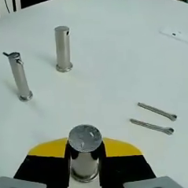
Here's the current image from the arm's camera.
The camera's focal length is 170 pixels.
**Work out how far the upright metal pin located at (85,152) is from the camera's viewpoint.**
About 3.6in.

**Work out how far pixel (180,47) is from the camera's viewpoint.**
About 12.5in.

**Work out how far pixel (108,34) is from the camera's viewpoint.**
About 13.4in.

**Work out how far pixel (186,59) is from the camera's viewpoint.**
About 11.2in.

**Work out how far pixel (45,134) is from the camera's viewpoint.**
About 6.5in.

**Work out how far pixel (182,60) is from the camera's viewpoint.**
About 11.0in.

